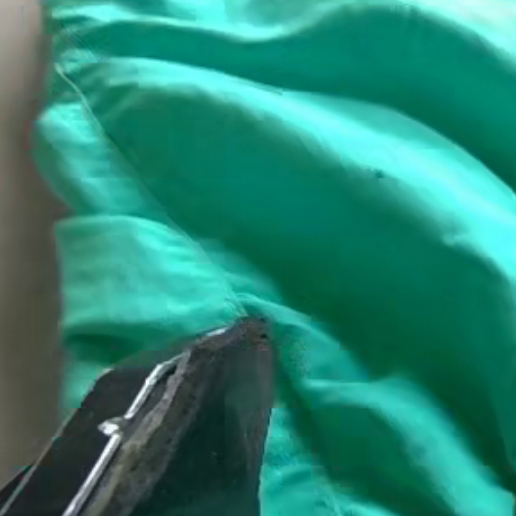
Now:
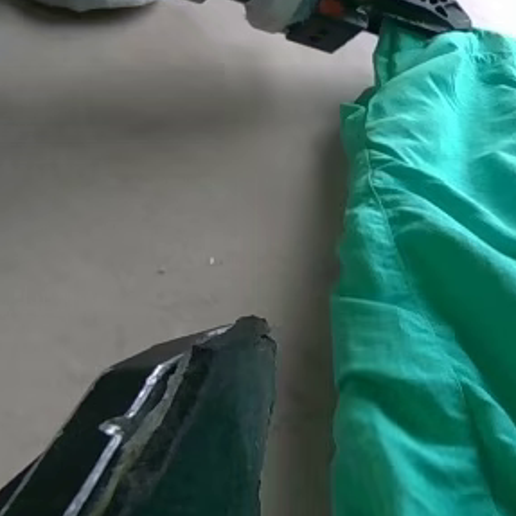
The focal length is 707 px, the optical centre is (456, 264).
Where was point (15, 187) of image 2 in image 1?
out of view
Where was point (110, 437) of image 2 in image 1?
on the gripper
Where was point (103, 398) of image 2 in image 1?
on the gripper
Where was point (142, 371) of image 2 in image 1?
on the gripper
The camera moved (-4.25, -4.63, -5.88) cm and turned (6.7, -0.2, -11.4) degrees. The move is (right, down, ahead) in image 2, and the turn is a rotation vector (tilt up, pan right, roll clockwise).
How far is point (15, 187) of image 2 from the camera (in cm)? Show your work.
Match in image 1: out of view, so can't triangulate
Depth by eye ≈ 27.7 cm
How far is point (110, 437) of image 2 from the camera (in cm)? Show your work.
Match in image 1: it moves with the camera, so can't triangulate
Depth by eye ≈ 6.6 cm
